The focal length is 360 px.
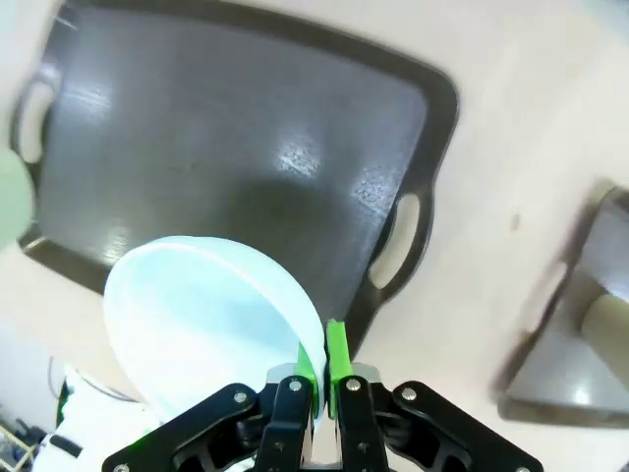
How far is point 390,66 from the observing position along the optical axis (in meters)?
0.249

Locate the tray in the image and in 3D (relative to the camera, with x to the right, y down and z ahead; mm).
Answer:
[245, 148], at (-58, -78, 283)

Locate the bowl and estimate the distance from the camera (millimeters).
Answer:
(198, 324), 155 millimeters

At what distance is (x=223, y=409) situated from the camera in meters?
0.092

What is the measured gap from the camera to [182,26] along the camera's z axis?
0.830 ft

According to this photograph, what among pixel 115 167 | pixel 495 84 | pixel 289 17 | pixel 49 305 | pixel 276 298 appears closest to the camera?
pixel 276 298

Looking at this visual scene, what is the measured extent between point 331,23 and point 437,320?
0.936 feet

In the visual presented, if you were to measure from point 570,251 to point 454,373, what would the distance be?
179 mm

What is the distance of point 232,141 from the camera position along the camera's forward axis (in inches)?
11.09

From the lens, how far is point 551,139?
270 millimetres

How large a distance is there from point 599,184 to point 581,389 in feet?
0.892

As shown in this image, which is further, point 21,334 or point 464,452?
point 21,334

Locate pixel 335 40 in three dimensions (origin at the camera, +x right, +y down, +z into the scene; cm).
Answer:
(1.5, -15.4, 24.1)

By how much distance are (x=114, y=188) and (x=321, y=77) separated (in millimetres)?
214

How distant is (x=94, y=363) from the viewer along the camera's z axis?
14.58 inches

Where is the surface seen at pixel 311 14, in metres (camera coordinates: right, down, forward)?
(-0.004, -0.187, 0.251)

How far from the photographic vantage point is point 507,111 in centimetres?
26.7

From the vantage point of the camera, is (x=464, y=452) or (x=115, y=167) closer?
(x=464, y=452)

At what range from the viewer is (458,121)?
0.894 feet
